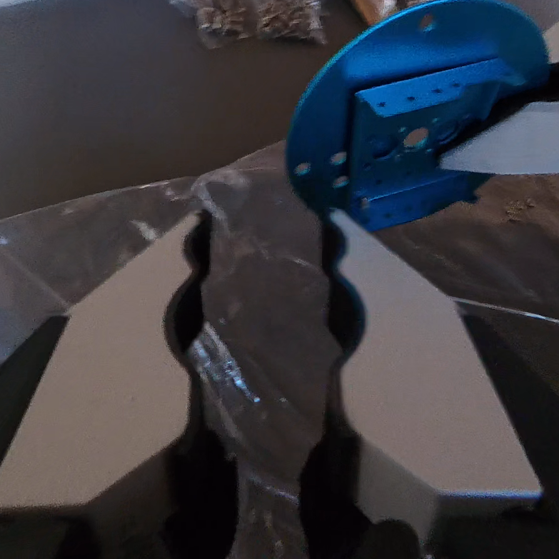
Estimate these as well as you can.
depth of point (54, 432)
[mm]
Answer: 72 mm
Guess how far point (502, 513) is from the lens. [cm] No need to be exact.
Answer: 6 cm
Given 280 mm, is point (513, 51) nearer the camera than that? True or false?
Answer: true
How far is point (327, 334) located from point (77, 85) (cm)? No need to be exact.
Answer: 14 cm
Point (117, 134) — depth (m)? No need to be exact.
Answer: 0.20 m
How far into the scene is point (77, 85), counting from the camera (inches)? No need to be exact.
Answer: 8 in
